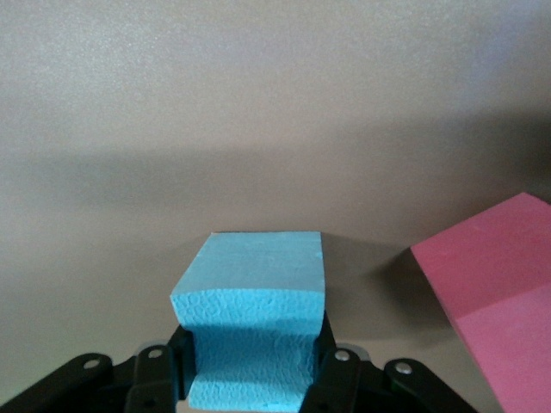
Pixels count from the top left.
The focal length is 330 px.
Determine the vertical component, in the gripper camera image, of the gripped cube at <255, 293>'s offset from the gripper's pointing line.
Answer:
up by 3.5 centimetres
